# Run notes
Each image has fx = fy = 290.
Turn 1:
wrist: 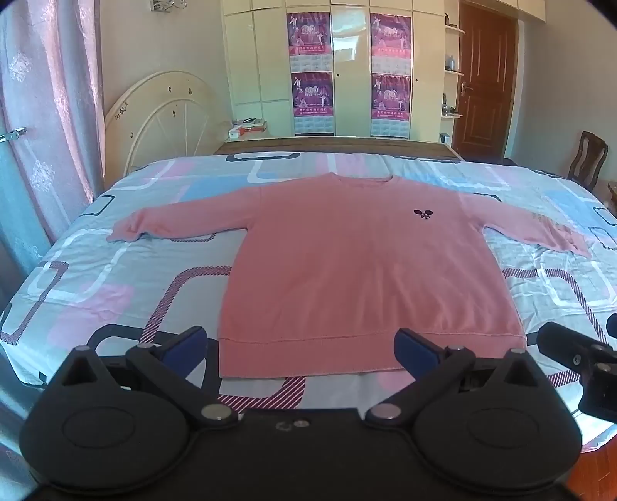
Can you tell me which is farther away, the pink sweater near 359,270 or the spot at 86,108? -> the spot at 86,108
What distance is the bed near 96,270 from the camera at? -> 0.510 m
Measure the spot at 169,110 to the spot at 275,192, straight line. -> 1.268 m
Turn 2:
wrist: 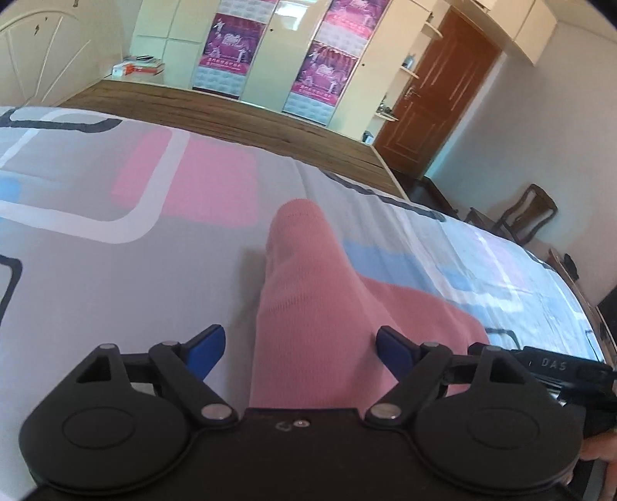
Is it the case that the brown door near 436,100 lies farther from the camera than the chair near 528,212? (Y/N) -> Y
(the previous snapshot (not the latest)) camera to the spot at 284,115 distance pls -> 2.591 m
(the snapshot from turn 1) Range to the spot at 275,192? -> 0.699 m
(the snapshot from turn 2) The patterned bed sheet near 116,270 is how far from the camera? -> 0.182 m
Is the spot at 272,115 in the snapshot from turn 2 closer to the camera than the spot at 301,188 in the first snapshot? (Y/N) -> N
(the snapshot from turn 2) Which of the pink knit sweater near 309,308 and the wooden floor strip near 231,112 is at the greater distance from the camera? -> the wooden floor strip
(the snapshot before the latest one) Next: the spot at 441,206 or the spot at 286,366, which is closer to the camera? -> the spot at 286,366
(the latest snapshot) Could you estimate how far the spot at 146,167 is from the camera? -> 0.270 m
